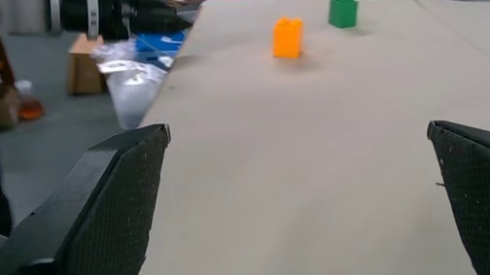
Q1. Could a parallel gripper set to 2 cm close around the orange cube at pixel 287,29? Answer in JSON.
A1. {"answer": false}

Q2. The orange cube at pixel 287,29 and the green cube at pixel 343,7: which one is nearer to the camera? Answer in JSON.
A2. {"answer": "orange cube"}

